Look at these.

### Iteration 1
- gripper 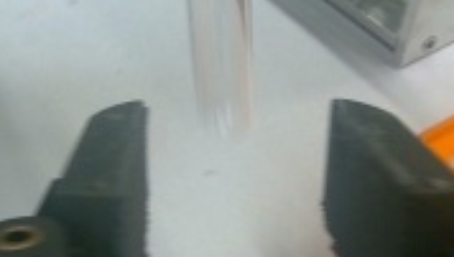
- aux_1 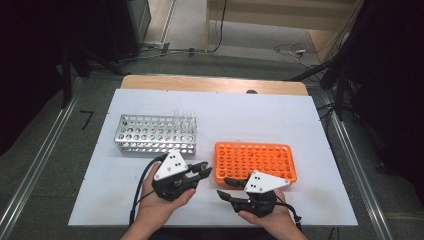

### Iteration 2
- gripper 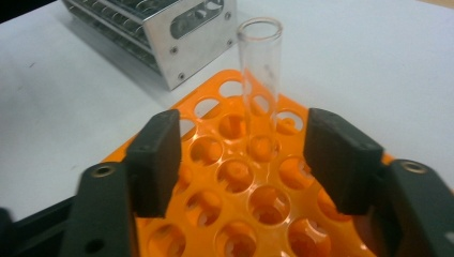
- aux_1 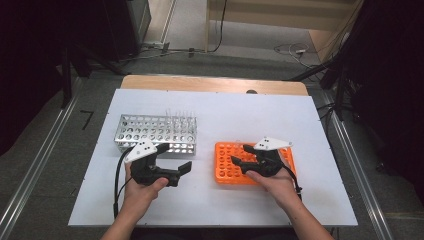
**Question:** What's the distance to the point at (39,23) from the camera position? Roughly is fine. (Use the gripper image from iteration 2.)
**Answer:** The camera depth at the point at (39,23) is 0.34 meters.

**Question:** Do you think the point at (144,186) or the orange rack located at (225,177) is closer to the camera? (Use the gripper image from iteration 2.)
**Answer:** Between the point at (144,186) and the orange rack located at (225,177), the one more in the foreground is the point at (144,186).

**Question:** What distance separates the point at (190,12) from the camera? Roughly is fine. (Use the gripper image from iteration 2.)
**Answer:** Seen from the camera, the point at (190,12) lies at a depth of 0.20 meters.

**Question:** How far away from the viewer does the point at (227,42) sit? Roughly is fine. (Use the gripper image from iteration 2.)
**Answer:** In camera coordinates, the point at (227,42) has a depth of 0.25 meters.

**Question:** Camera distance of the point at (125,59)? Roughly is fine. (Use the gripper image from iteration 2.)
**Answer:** Seen from the camera, the point at (125,59) lies at a depth of 0.27 meters.

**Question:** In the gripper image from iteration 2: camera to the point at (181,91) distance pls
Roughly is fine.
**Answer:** The point at (181,91) has a depth from the camera of 0.23 meters.

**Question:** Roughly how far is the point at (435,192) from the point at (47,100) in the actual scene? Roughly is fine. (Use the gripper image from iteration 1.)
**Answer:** In the real scene, the point at (435,192) and the point at (47,100) are separated by 0.22 meters, point to point.

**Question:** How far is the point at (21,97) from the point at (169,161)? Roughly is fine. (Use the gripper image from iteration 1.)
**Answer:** The point at (21,97) and the point at (169,161) sit about 0.08 meters from each other.

